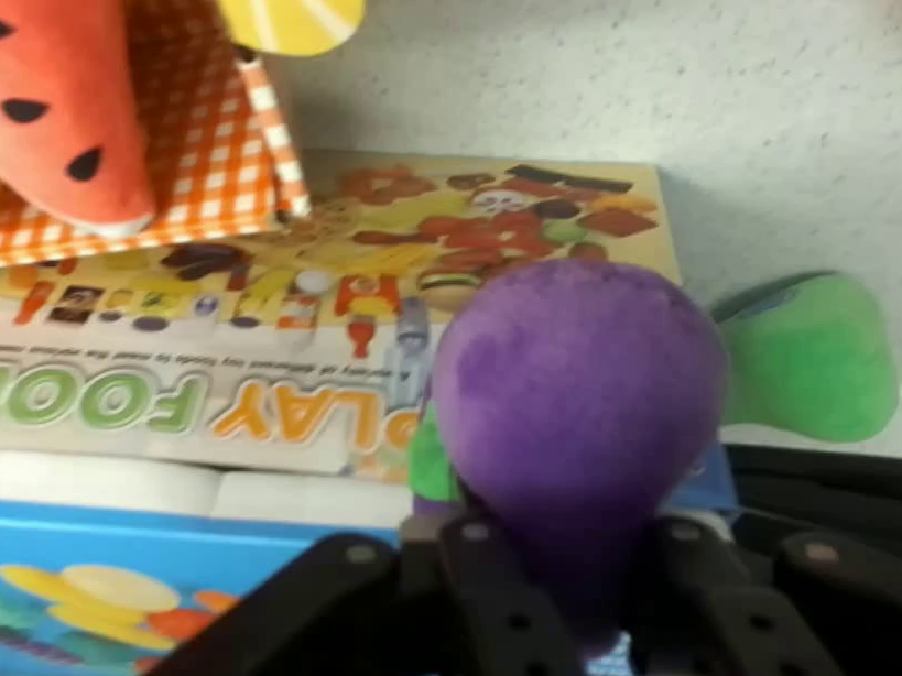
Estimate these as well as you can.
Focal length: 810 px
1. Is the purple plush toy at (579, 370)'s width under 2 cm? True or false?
false
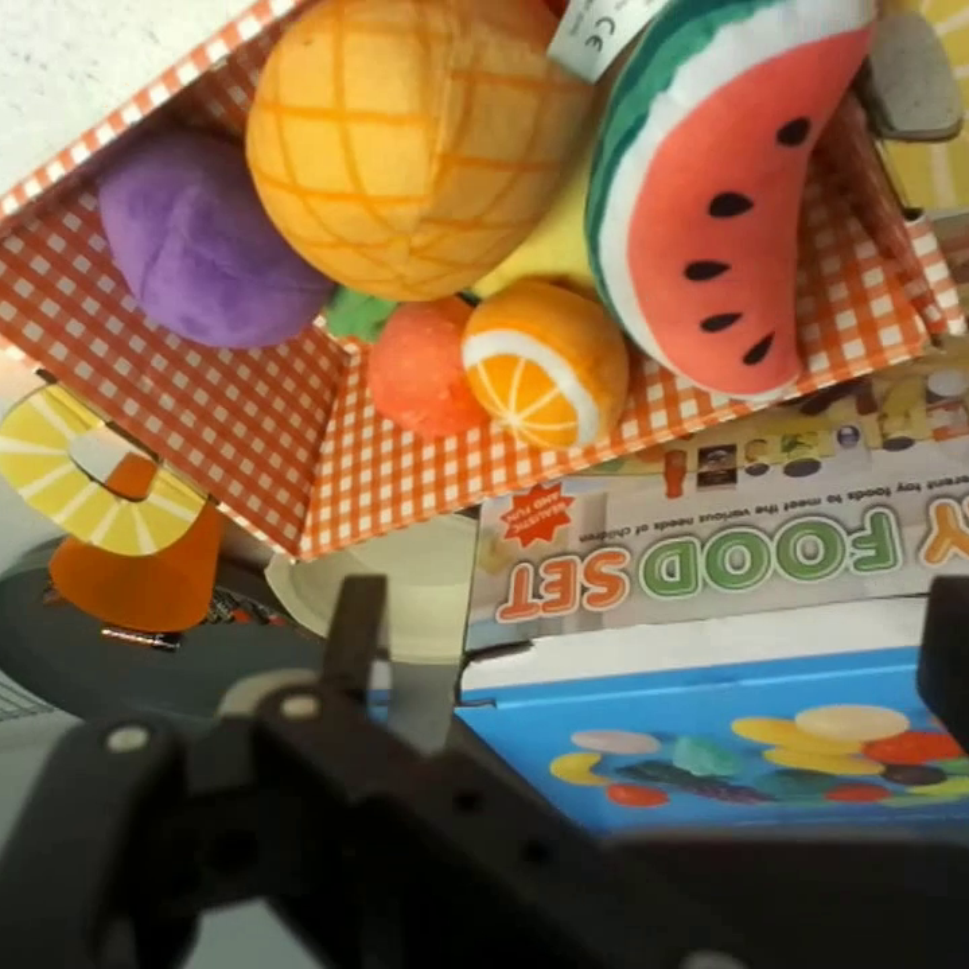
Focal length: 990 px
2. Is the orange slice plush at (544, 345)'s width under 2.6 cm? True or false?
false
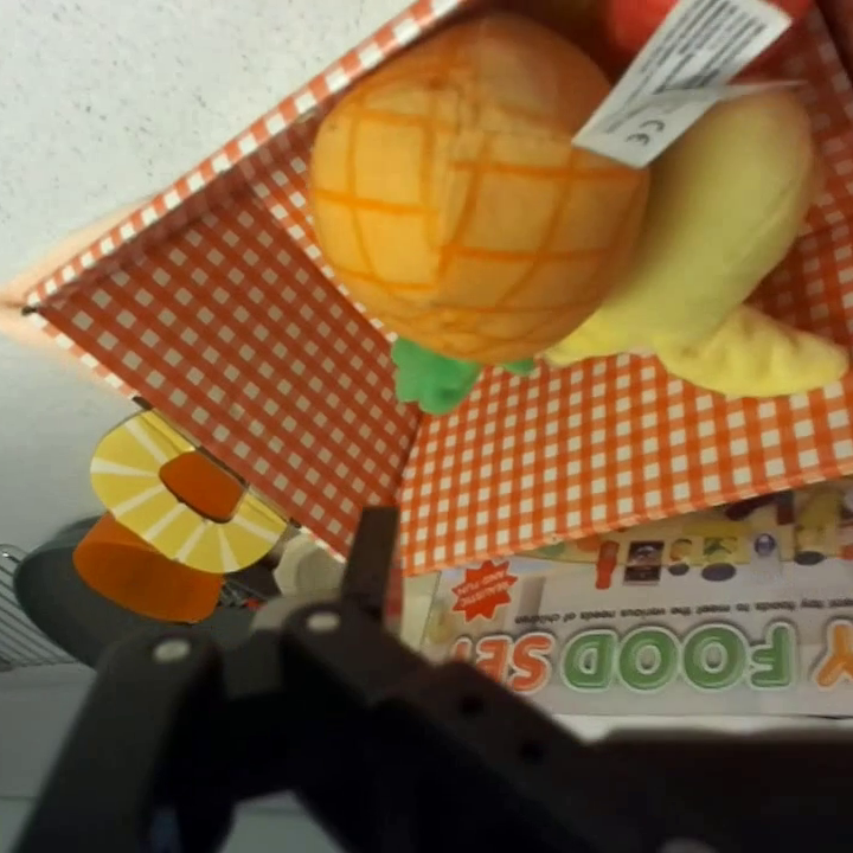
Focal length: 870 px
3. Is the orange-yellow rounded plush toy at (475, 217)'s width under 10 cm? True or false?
true
